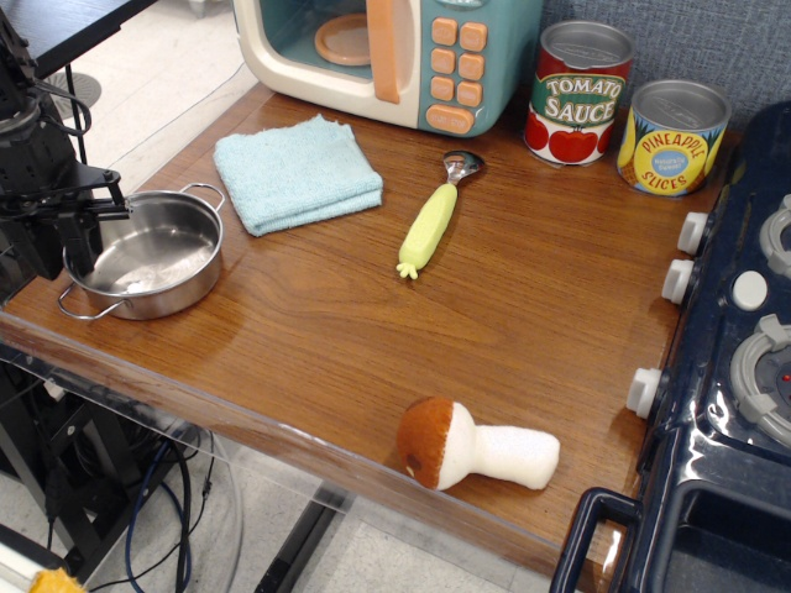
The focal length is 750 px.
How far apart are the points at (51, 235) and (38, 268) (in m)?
0.02
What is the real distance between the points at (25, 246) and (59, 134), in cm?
7.2
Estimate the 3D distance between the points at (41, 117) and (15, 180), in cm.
3.9
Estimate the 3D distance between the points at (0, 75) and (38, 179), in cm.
6.1
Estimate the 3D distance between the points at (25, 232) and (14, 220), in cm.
1.0
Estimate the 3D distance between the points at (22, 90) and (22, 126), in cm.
2.2
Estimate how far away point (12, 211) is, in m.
0.45
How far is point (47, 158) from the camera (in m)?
0.44
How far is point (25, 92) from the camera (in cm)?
42.8
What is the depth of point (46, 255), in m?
0.48
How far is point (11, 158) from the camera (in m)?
0.42
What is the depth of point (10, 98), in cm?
40.1
